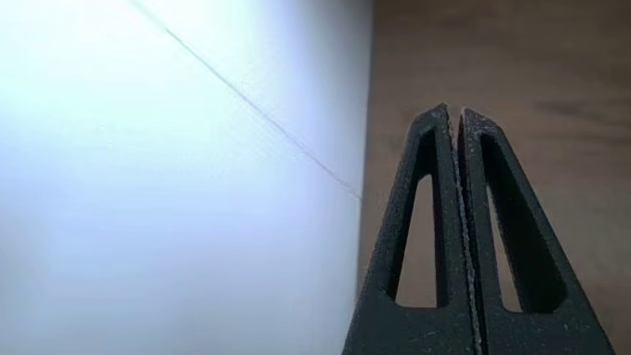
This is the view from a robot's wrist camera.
closer to camera: the surface at (x=256, y=226) or the surface at (x=189, y=185)?
A. the surface at (x=189, y=185)
B. the surface at (x=256, y=226)
A

What's farther from the viewpoint: the surface at (x=452, y=6) or the surface at (x=69, y=91)?
A. the surface at (x=452, y=6)
B. the surface at (x=69, y=91)
A

Who's closer to the camera, the white wall panel seen at (x=41, y=128) or the surface at (x=487, y=105)?
A. the white wall panel seen at (x=41, y=128)
B. the surface at (x=487, y=105)
A

Depth-wise, the surface at (x=418, y=273) or the surface at (x=4, y=175): which comes first?
A. the surface at (x=418, y=273)
B. the surface at (x=4, y=175)
B

